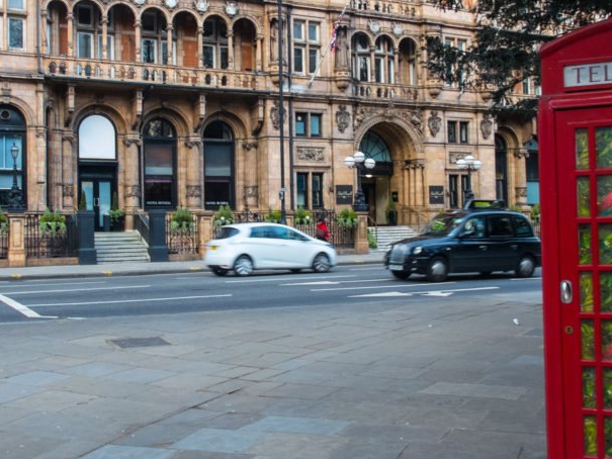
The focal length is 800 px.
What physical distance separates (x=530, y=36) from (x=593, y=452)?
367 inches

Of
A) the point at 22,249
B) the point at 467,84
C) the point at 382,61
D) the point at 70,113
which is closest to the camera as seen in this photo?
the point at 467,84

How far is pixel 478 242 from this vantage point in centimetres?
2128

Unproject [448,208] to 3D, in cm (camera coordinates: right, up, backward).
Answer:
(766, 113, -4351)

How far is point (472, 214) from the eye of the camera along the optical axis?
21.5 metres

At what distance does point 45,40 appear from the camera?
33.0 m

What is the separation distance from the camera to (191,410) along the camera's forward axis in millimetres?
7430

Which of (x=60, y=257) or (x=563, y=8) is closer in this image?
(x=563, y=8)

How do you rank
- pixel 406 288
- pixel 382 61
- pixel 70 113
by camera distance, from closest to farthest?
pixel 406 288 < pixel 70 113 < pixel 382 61

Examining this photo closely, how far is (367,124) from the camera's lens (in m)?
41.5

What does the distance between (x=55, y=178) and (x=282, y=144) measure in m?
9.92

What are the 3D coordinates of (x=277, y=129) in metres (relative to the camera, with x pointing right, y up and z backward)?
(-1.36, 4.78, -38.33)

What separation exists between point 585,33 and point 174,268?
23.8 metres

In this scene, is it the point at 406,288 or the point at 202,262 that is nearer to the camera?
the point at 406,288

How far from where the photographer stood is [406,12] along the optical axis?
139 ft

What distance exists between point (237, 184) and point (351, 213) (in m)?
6.37

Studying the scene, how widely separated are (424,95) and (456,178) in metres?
4.91

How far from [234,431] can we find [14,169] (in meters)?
28.6

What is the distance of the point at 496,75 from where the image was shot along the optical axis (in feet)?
42.2

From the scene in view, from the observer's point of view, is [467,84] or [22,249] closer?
[467,84]

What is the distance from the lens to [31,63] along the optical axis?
32.6 m

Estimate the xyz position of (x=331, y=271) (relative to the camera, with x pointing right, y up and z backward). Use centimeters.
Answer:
(81, -135, -2597)

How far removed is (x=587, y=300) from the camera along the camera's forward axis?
425 cm
